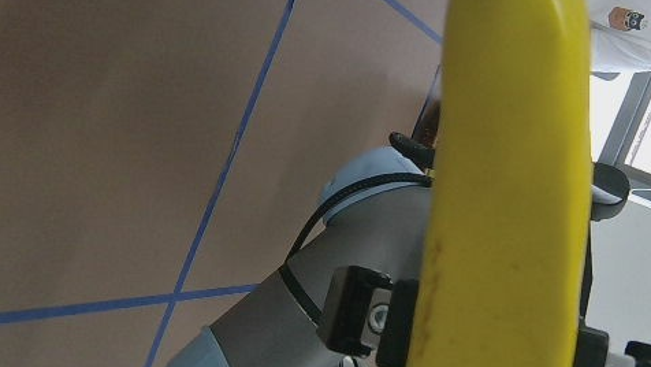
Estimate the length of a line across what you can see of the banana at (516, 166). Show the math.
Physical size ≈ 2.8 cm
Endpoints: (436, 158), (590, 175)
Size in pixels = √((590 − 436)² + (175 − 158)²) = 155 px
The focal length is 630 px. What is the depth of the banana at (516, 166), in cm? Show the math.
Distance from the camera = focal length × physical size / size in pixels = 630 × 2.8 / 155 = 11.4 cm
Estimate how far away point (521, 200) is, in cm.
11.1
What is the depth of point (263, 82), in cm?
65.5
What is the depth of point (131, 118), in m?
0.530
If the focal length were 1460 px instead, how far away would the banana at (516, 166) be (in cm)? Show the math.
Distance from the camera = focal length × physical size / size in pixels = 1460 × 2.8 / 155 = 26.4 cm
